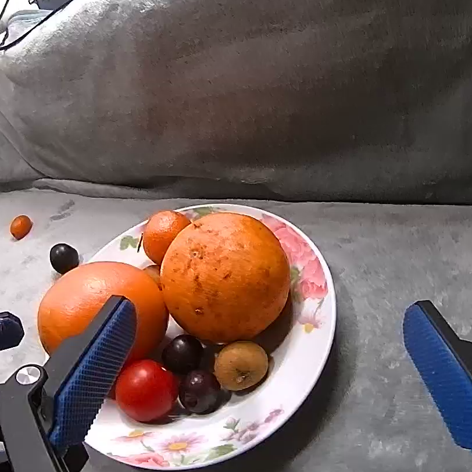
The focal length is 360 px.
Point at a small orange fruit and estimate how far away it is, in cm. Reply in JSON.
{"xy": [166, 223], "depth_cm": 22.0}
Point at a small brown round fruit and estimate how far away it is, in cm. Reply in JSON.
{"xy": [240, 365], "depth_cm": 16.2}
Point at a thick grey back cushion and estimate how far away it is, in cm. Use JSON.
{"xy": [357, 65], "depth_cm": 20.7}
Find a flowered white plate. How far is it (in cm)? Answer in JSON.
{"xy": [299, 341], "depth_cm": 17.3}
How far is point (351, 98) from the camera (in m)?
0.222
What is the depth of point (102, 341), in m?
0.088
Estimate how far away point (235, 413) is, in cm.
15.1
